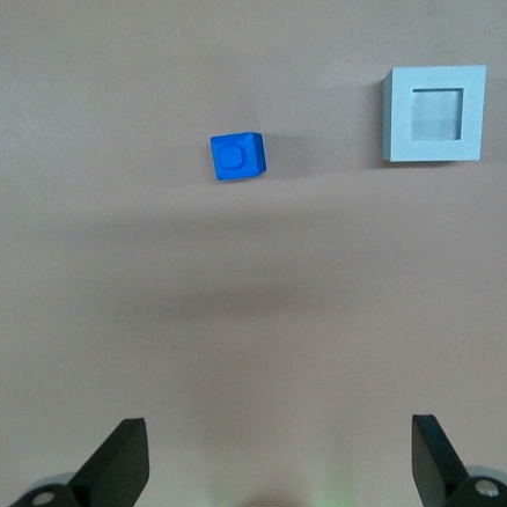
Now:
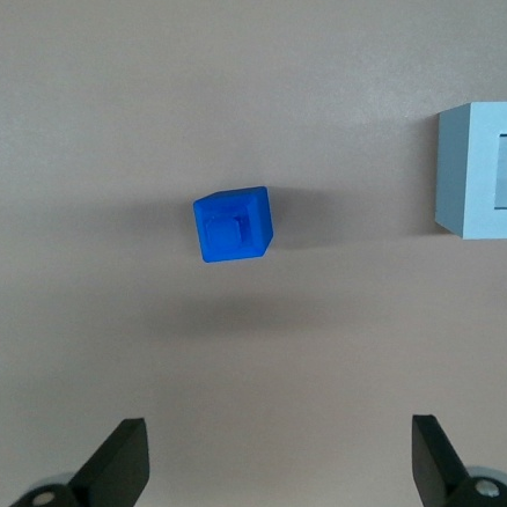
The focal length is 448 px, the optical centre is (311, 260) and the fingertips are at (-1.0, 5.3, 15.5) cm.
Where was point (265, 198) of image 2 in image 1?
[260, 139]
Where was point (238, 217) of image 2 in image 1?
[240, 147]
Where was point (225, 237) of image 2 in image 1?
[232, 160]
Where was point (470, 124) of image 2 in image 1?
[393, 82]
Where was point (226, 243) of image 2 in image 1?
[232, 165]
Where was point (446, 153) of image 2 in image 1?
[385, 106]
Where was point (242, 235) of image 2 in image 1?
[243, 160]
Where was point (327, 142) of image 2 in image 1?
[304, 101]
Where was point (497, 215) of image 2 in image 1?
[413, 145]
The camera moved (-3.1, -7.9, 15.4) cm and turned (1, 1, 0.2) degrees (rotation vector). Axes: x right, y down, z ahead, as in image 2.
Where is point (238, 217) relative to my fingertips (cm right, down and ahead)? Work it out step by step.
Match in image 1: (240, 147)
Lens distortion: small
With the camera's turn undone = (240, 147) rotated by (-1, -1, -0.2) degrees = (232, 155)
Disparity in y = 155 - 217 = -62 px
Pixels from centre = 155 - 260 = -105 px
Depth = (focal length × move down - pixels from centre × move ahead) / disparity = (448 × (-7.9) - (-105) × 15.4) / (-62) = (-3539.2 - (-1617)) / (-62) = -1922.2 / (-62) = 31.0 cm
Right of the camera = (x - centre x) × depth / focal length = (238 - 311) × 31.0 / 448 = -5.1 cm
Down from the camera = (y - centre y) × depth / focal length = (217 - 260) × 31.0 / 448 = -3.0 cm
From the fingertips = (right, down, depth) - fingertips = (-5.1, -3.0, 31.0) - (-1.0, 5.3, 15.5) = (-4.1, -8.3, 15.5) cm
If I closed now, would that point be between the fingertips? no
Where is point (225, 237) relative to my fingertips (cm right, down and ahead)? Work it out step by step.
Match in image 1: (232, 160)
Lens distortion: small
With the camera's turn undone = (232, 160) rotated by (-1, -1, -0.2) degrees = (224, 168)
Disparity in y = 168 - 237 = -69 px
Pixels from centre = 168 - 260 = -92 px
Depth = (focal length × move down - pixels from centre × move ahead) / disparity = (448 × (-7.9) - (-92) × 15.4) / (-69) = (-3539.2 - (-1416.8)) / (-69) = -2122.4 / (-69) = 30.8 cm
Right of the camera = (x - centre x) × depth / focal length = (225 - 311) × 30.8 / 448 = -5.9 cm
Down from the camera = (y - centre y) × depth / focal length = (237 - 260) × 30.8 / 448 = -1.6 cm
From the fingertips = (right, down, depth) - fingertips = (-5.9, -1.6, 30.8) - (-1.0, 5.3, 15.5) = (-4.9, -6.9, 15.3) cm
If I closed now, would that point be between the fingertips? no
